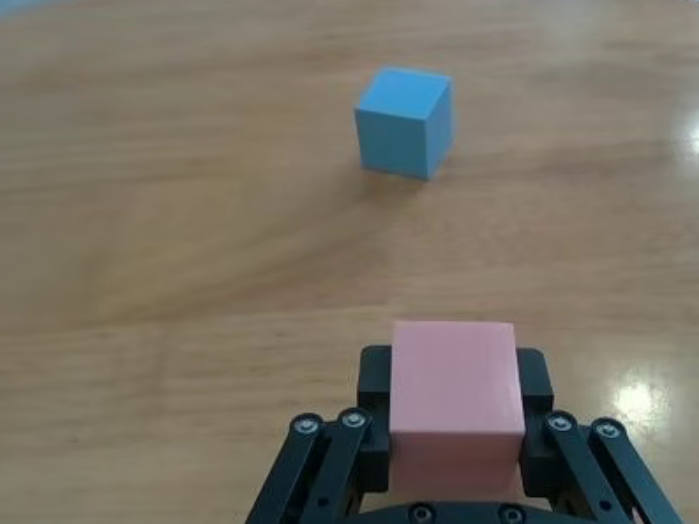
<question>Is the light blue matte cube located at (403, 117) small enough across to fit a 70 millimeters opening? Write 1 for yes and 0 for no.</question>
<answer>1</answer>
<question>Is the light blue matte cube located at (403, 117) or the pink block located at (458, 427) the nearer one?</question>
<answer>The pink block.</answer>
